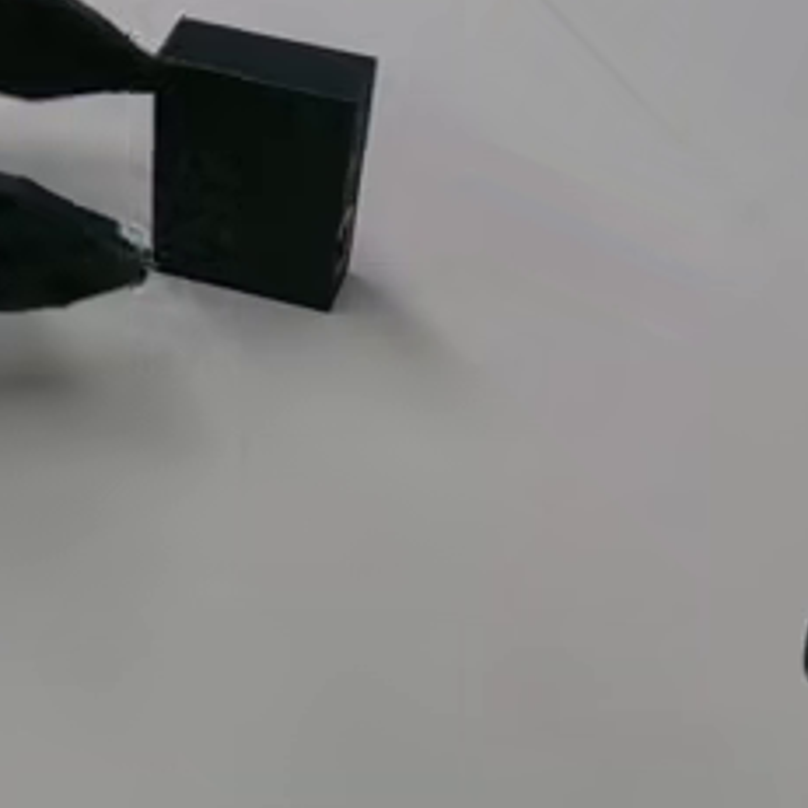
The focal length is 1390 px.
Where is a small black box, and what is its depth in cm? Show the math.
Location: (260, 120)
Endpoints: (235, 290), (272, 40)
Apparent size = sqrt((272 - 235)^2 + (290 - 40)^2) = 253 px
True size ≈ 5.5 cm
Distance from the camera = focal length * true size / apparent size = 1390 * 5.5 / 253 = 30.2 cm
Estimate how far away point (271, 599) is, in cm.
26.7
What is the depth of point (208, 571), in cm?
27.1
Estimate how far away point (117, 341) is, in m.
0.313
